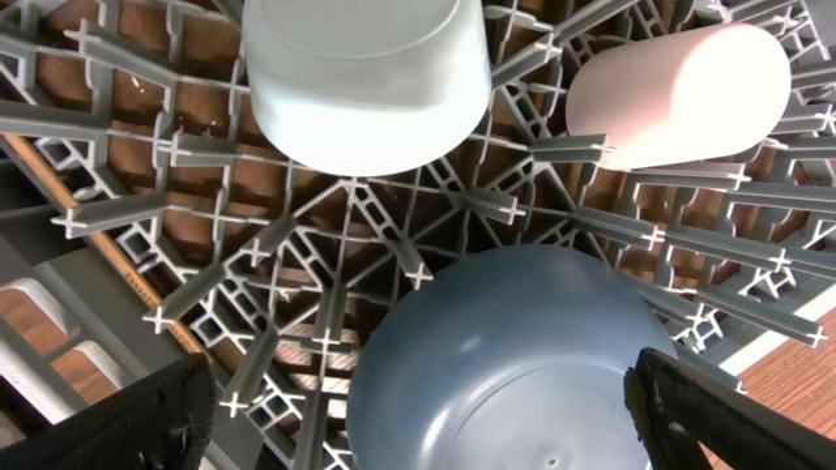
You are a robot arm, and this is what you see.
<question>Say the depth of the mint bowl.
(a) 27.1 cm
(b) 15.7 cm</question>
<answer>b</answer>
<question>will need to grip the pink cup, how wide is it
(a) 6.2 cm
(b) 12.1 cm</question>
<answer>a</answer>
<question>Checking: how far is the pink cup from my camera right now?
(a) 18.5 cm
(b) 11.1 cm</question>
<answer>a</answer>
<question>I'd like the distance from the camera to the rack.
(a) 27.0 cm
(b) 16.5 cm</question>
<answer>a</answer>
<question>Need depth of the large blue dish from the camera.
(a) 19.3 cm
(b) 4.0 cm
(c) 11.4 cm
(d) 6.7 cm</question>
<answer>a</answer>
